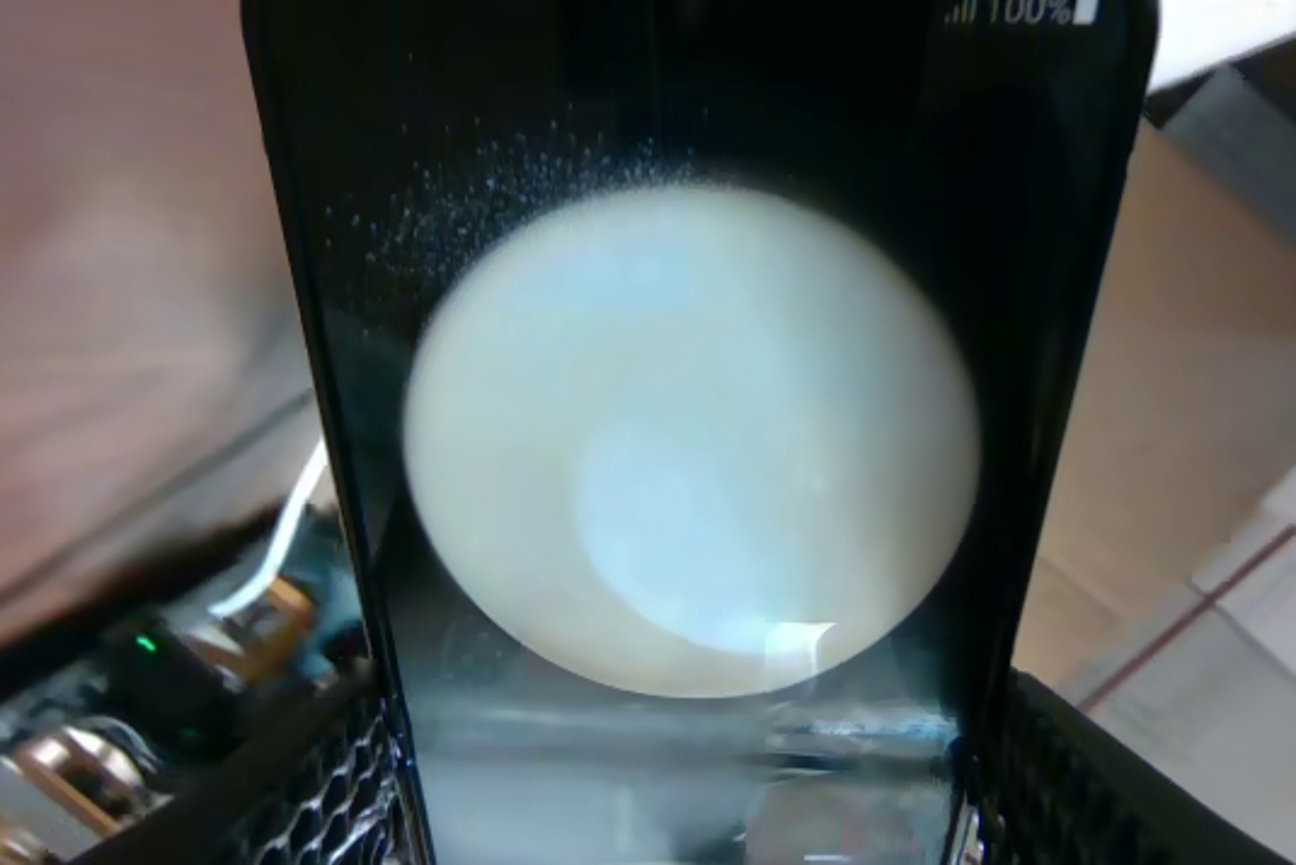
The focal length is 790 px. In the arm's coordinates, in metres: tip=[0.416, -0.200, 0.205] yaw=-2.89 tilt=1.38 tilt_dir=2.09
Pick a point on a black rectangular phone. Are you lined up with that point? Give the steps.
Black rectangular phone: at (933, 119)
Where the gripper would land, going straight down: (685, 715)
Gap right in the picture ≈ 0.063 m
Gap up in the picture ≈ 0.023 m
Picture right, in the arm's axes = (cos(yaw), sin(yaw)) = (cos(-2.89), sin(-2.89)) = (-0.969, -0.249)
Picture up, in the arm's axes = (-sin(yaw), cos(yaw)) = (0.249, -0.969)
Move = gap right × picture right + gap up × picture up = 0.063 × (-0.969, -0.249) + 0.023 × (0.249, -0.969) = (-0.055, -0.038) m
Goal = tip + move = (0.416, -0.200) + (-0.055, -0.038) = (0.361, -0.238) m
Distance to move = √((-0.055)² + (-0.038)²) = 0.067 m
Lined up (within 0.02 m)? 0.067 ≥ 0.02, so no
